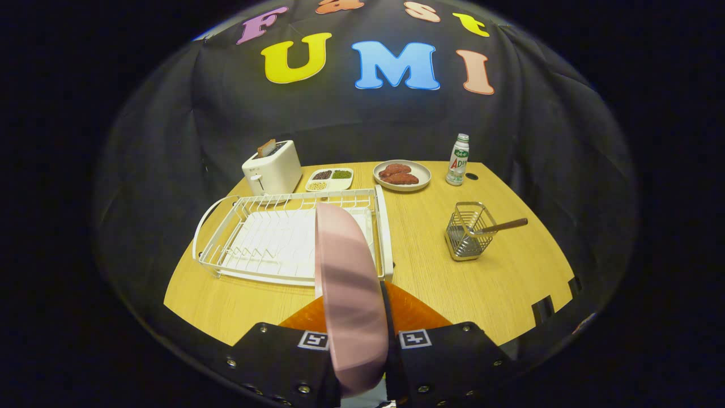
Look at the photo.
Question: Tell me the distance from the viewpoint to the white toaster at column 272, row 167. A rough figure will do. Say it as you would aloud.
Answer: eighteen inches

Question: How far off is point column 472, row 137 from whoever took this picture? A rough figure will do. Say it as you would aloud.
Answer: twenty-eight inches

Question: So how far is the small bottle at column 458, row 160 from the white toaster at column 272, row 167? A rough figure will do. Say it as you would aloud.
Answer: twenty-two inches

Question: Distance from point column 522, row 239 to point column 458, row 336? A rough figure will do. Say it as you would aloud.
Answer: seventeen inches

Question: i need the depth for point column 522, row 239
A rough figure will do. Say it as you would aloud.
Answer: thirteen inches

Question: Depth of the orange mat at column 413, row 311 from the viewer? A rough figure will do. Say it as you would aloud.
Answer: four inches

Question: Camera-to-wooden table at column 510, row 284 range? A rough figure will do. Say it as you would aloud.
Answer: ten inches

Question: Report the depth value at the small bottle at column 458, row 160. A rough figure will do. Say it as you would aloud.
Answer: twenty inches

